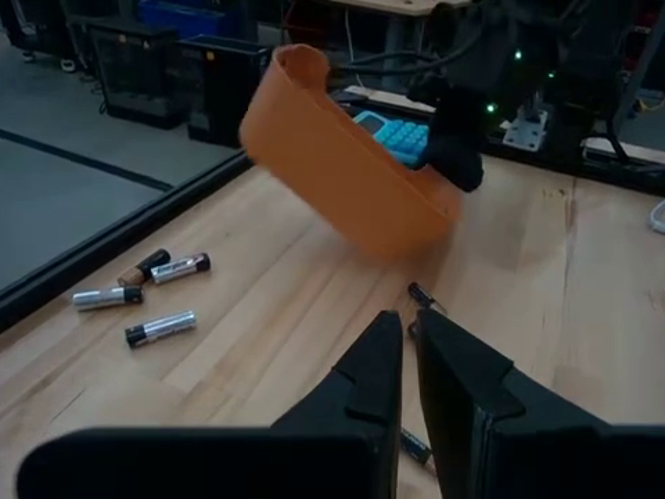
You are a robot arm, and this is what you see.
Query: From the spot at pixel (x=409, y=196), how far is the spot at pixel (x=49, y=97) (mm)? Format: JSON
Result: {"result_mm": 3505}
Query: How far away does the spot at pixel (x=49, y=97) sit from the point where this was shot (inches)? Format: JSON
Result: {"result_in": 122.4}
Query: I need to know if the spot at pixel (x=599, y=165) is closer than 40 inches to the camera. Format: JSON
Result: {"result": true}
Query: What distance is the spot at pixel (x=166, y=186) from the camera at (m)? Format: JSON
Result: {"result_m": 2.214}
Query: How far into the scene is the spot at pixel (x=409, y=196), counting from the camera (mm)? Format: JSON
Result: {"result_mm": 364}
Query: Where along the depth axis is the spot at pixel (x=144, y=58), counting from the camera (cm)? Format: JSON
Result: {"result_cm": 254.1}
